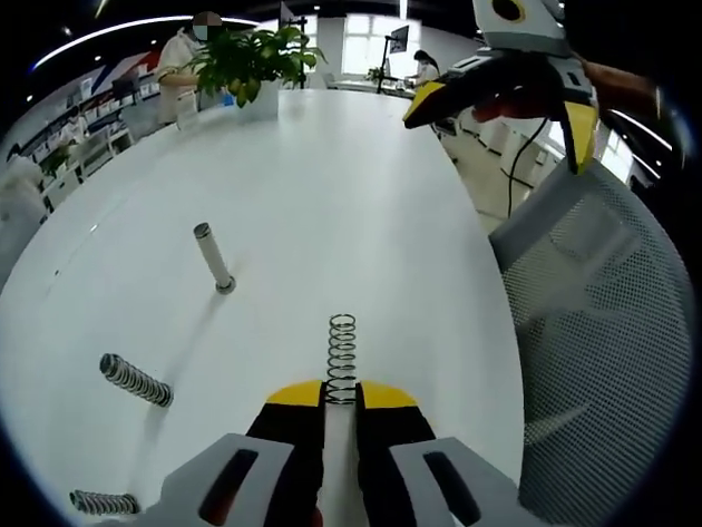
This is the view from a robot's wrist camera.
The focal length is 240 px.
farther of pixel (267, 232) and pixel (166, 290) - Pixel (267, 232)
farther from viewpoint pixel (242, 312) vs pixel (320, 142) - Pixel (320, 142)
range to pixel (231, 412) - 10 cm
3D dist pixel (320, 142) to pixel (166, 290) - 38 cm
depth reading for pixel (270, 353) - 14 cm
